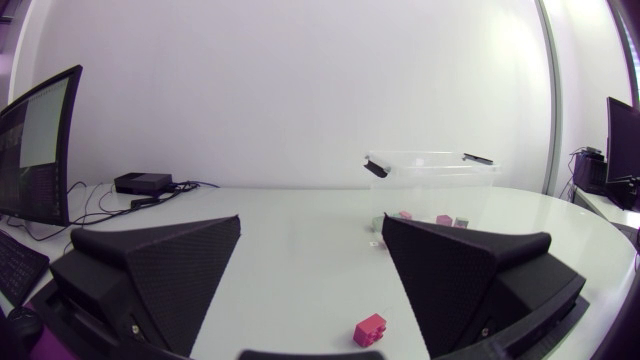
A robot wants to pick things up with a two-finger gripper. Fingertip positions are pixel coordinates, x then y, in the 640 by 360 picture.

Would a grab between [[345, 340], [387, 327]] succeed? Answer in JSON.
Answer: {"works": true}

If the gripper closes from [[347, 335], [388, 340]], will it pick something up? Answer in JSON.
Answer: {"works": true}

